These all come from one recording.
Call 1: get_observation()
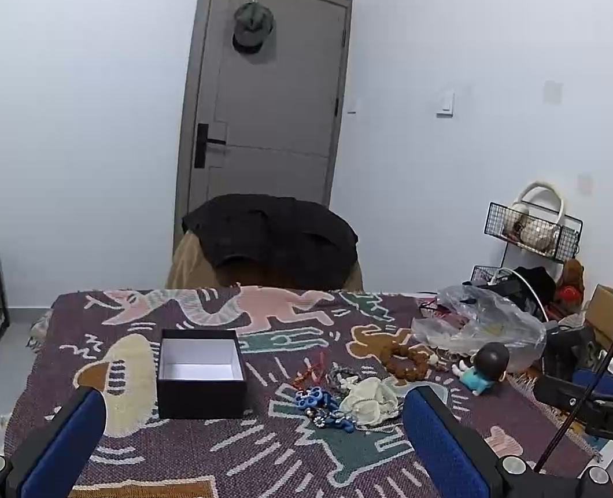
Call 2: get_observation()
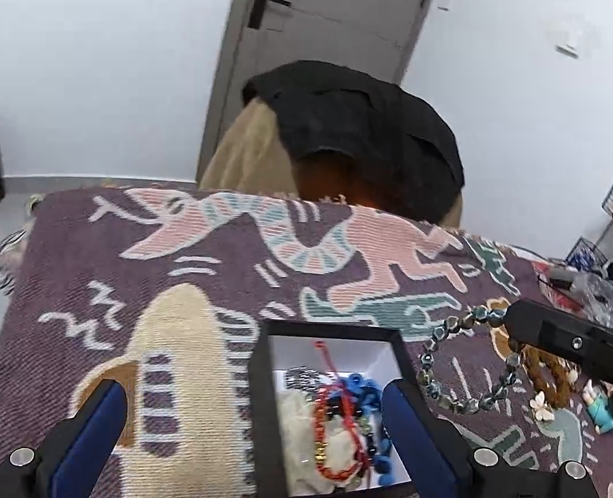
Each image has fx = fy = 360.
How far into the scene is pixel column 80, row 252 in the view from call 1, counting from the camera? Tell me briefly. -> Around 5.3 feet.
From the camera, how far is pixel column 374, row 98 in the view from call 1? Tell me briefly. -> Maybe 5.6 feet.
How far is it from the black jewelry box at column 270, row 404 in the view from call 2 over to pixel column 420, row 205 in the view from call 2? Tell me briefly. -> It's about 1.9 feet.
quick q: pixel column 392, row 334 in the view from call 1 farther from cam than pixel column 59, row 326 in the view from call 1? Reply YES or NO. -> YES
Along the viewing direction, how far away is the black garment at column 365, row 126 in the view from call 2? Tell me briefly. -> Roughly 2.1 feet from the viewpoint.
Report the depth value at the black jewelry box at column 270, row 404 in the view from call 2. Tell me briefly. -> Around 0.6 feet.
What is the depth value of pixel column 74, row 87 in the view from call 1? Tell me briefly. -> Close to 4.5 feet.
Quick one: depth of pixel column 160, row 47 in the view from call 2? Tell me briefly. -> Somewhere near 4.0 feet.
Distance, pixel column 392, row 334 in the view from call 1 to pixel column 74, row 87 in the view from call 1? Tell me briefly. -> Around 5.8 feet, point to point.
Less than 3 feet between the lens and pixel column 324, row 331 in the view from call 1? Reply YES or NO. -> YES
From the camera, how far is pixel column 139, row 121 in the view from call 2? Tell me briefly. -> The depth is 4.6 feet.
